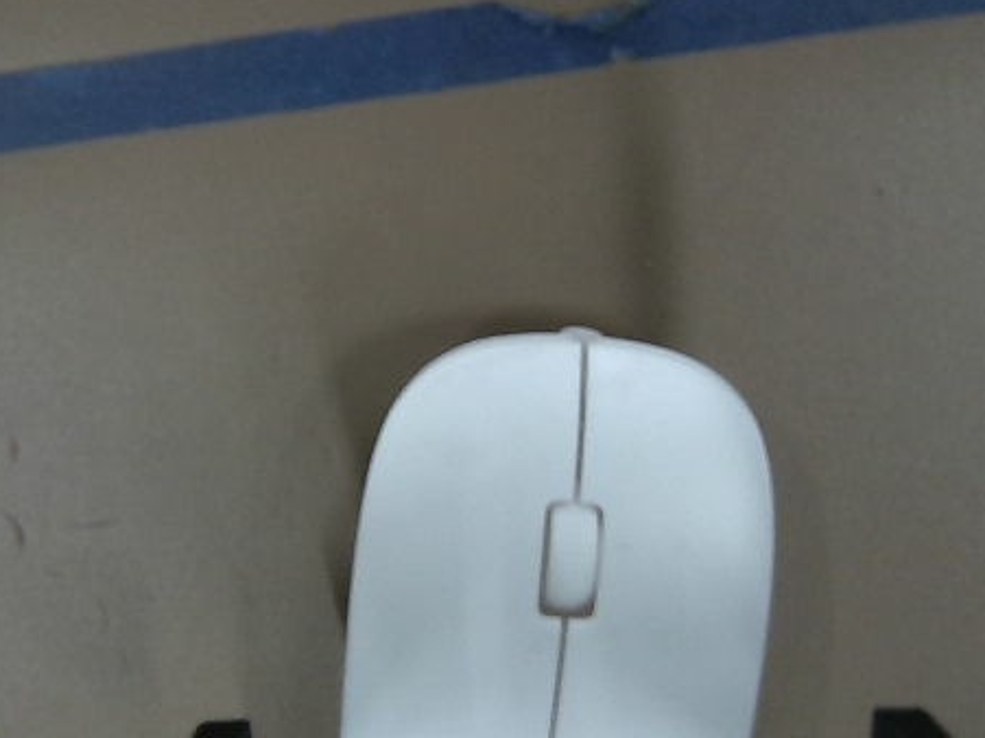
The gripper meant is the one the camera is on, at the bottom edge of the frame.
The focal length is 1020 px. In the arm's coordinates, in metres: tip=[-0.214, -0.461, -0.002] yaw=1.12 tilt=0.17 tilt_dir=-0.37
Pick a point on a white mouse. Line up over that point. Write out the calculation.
White mouse: at (560, 590)
Where the gripper would land: (555, 736)
Error right in the image ≈ -0.001 m
Error up in the image ≈ 0.034 m
Image right, in the arm's axes = (cos(yaw), sin(yaw)) = (cos(1.12), sin(1.12)) = (0.436, 0.900)
Image up, in the arm's axes = (-sin(yaw), cos(yaw)) = (-0.900, 0.436)
Move = error right × image right + error up × image up = -0.001 × (0.436, 0.900) + 0.034 × (-0.900, 0.436) = (-0.031, 0.014) m
New position = tip + move = (-0.214, -0.461) + (-0.031, 0.014) = (-0.245, -0.447) m
Length of the move = √((-0.031)² + 0.014²) = 0.034 m
Lined up already (within 0.02 m)? 0.034 ≥ 0.02, so no
